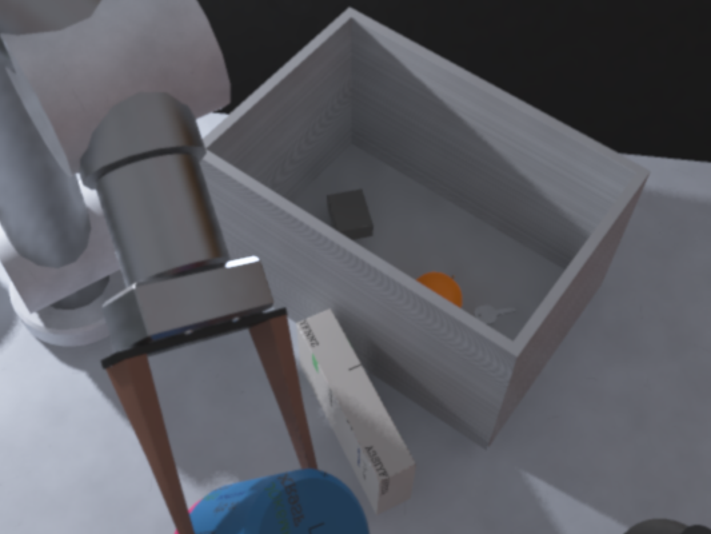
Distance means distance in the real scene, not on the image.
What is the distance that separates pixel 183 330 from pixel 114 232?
77mm

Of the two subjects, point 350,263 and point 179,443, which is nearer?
point 350,263

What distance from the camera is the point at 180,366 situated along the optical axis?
104.7 cm

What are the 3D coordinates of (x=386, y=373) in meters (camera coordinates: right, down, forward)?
(0.034, 0.115, 1.016)

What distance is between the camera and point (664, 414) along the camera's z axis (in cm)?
101.6

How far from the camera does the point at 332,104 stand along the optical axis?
1.11 meters

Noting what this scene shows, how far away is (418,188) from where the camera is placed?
1.18 meters

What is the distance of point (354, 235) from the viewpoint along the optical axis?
1.13 metres

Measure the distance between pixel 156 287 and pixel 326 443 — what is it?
47.6cm

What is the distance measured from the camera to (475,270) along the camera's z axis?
1113 millimetres

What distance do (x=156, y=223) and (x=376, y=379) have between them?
1.668ft

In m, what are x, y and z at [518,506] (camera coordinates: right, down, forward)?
(0.169, 0.249, 0.961)

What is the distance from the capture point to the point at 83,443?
1.00 meters

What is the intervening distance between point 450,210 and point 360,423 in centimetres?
35.7

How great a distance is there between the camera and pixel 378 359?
100.4 cm

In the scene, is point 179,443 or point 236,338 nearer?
point 179,443
